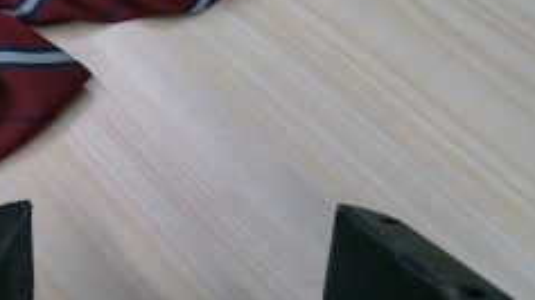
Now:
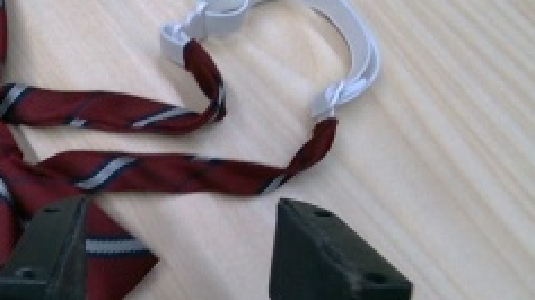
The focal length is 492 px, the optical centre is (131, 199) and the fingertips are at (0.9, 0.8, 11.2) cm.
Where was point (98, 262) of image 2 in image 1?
[26, 75]
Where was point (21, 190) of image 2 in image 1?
out of view
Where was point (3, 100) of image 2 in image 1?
out of view
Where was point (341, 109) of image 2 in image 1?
out of view
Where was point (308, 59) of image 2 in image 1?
out of view
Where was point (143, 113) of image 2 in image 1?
out of view
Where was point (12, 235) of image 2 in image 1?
out of view
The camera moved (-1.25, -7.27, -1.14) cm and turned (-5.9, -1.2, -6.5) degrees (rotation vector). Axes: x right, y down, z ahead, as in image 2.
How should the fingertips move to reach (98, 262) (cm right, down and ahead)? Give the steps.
Same point in image 1: (26, 75)
Lens distortion: small
With the camera's turn undone = (26, 75) rotated by (5.9, 1.2, 6.5) degrees = (51, 9)
Disparity in y = 9 − 262 = -253 px
Pixels from centre = 9 − 199 = -190 px
Depth = (focal length × move down − pixels from centre × move ahead) / disparity = (492 × (-7.27) − (-190) × (-1.14)) / (-253) = (-3576.84 − 216.6) / (-253) = -3793.44 / (-253) = 15.0 cm
Right of the camera = (x − centre x) × depth / focal length = (98 − 131) × 15.0 / 492 = -1.0 cm
Down from the camera = (y − centre y) × depth / focal length = (262 − 199) × 15.0 / 492 = 1.9 cm
Offset = (right, down, depth) − fingertips = (-1.0, 1.9, 15.0) − (0.9, 0.8, 11.2) = (-1.9, 1.1, 3.8) cm
If I closed now, would that point be between the fingertips? no
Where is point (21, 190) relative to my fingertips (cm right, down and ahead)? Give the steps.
Same point in image 1: out of view, so can't triangulate
Depth ≈ 15.0 cm
Right of the camera = (x − centre x) × depth / focal length = (21 − 131) × 15.0 / 492 = -3.4 cm
Down from the camera = (y − centre y) × depth / focal length = (190 − 199) × 15.0 / 492 = -0.3 cm
Offset = (right, down, depth) − fingertips = (-3.4, -0.3, 15.0) − (0.9, 0.8, 11.2) = (-4.3, -1.1, 3.8) cm
If I closed now, would that point be between the fingertips? no
